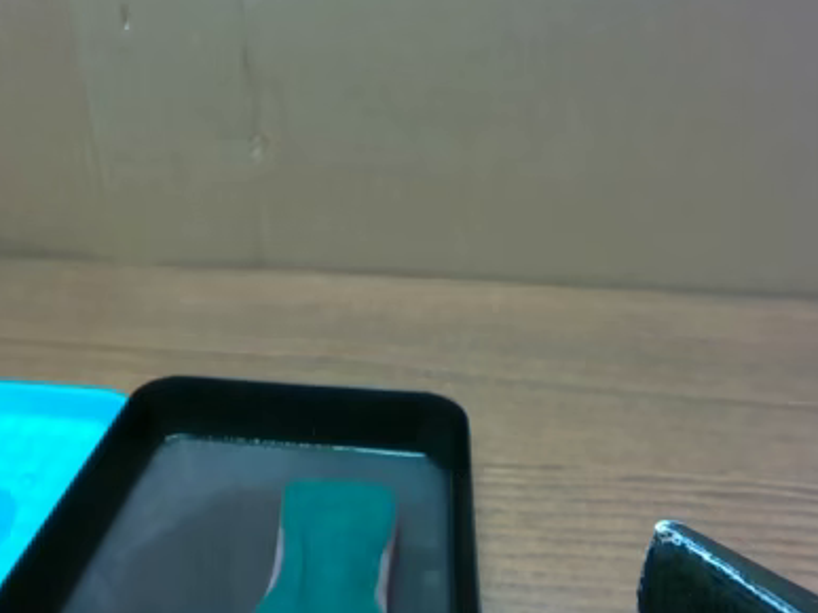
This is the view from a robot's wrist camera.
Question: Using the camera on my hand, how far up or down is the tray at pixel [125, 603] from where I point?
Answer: Down 17.7 cm

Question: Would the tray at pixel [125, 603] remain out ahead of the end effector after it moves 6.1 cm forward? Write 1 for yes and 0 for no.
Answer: 1

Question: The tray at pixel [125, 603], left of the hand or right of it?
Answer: Left

